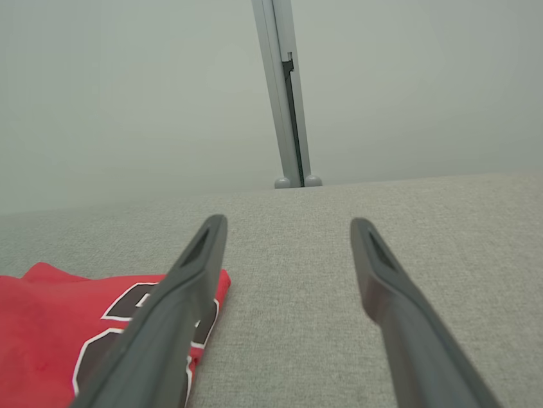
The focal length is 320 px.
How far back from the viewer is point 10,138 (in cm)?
80.8

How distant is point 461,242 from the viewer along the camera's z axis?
263mm

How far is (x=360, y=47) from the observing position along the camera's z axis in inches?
21.72

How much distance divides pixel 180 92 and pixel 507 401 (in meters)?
0.688

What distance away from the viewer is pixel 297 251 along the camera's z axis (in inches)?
11.37

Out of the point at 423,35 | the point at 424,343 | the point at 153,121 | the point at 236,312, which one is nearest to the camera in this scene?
the point at 424,343

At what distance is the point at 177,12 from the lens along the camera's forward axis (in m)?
0.585

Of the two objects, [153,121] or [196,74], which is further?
[153,121]

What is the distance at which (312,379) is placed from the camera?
7.28 inches

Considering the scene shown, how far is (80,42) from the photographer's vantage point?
0.648m

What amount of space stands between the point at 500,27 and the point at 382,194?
400 mm

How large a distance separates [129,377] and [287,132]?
0.641 m

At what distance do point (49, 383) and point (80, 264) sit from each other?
177 millimetres

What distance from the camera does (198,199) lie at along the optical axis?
442 millimetres

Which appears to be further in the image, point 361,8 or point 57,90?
point 57,90

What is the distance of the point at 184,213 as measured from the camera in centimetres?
40.8

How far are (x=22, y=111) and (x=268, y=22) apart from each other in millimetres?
622

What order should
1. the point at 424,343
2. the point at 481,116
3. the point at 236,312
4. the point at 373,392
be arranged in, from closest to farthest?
the point at 424,343 < the point at 373,392 < the point at 236,312 < the point at 481,116

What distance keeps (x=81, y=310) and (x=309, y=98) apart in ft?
1.744

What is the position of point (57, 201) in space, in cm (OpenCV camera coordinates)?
(-59.2, -0.9, 89.1)

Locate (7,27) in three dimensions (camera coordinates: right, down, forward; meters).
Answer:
(-0.549, -0.366, 0.659)

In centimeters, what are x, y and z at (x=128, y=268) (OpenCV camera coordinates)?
(-14.0, 6.3, 31.2)

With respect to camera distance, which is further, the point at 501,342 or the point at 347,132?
the point at 347,132
